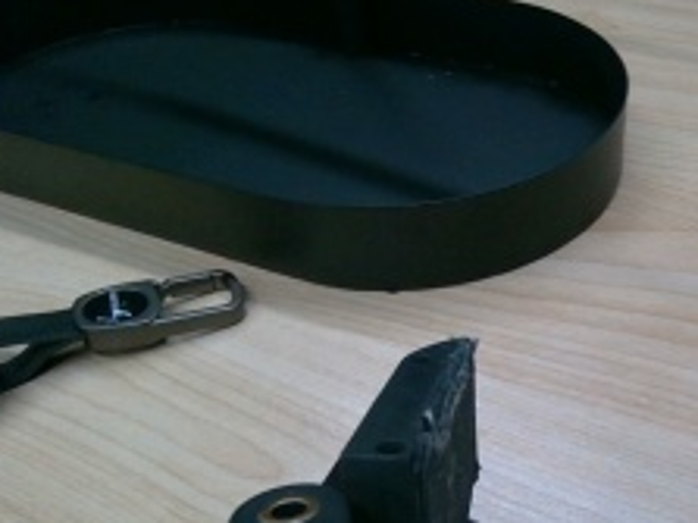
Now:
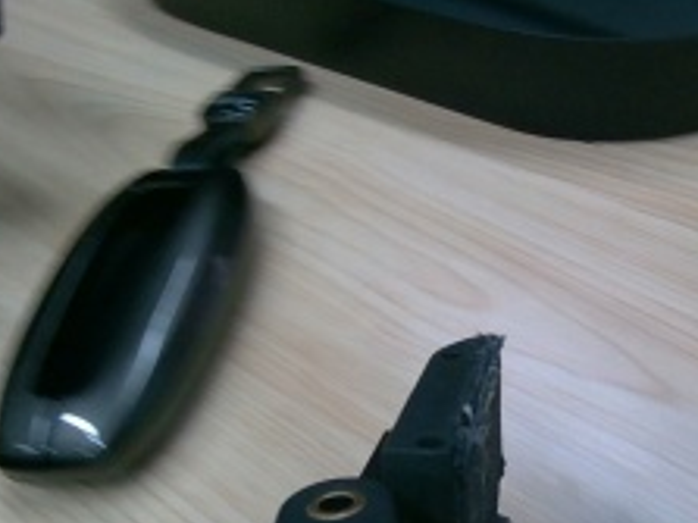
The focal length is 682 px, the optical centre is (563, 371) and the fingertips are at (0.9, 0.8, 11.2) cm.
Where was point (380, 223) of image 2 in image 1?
[176, 395]
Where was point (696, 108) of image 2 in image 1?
[497, 250]
